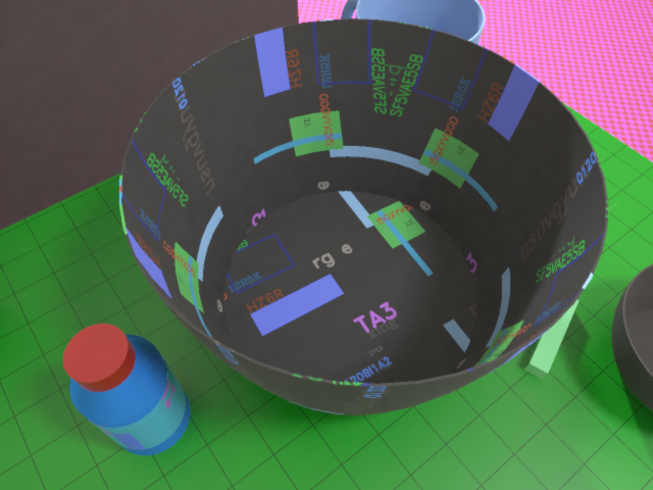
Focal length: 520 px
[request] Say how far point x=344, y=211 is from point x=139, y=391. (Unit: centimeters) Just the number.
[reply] 21.5
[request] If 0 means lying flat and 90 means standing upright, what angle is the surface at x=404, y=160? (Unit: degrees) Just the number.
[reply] 74
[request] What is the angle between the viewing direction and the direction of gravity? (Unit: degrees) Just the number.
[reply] 35
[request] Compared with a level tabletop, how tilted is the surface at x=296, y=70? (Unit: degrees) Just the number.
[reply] 81
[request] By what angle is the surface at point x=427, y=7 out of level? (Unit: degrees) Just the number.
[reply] 89
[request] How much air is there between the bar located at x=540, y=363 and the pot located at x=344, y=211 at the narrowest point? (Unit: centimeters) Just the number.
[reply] 3.6
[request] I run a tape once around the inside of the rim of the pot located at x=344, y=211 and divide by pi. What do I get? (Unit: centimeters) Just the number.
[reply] 24.1
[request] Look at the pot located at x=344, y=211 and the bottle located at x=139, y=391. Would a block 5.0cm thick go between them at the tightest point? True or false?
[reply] False.
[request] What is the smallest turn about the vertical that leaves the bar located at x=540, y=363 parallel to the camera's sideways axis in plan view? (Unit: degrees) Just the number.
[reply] 57
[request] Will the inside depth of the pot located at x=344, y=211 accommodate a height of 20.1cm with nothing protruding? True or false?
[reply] False.
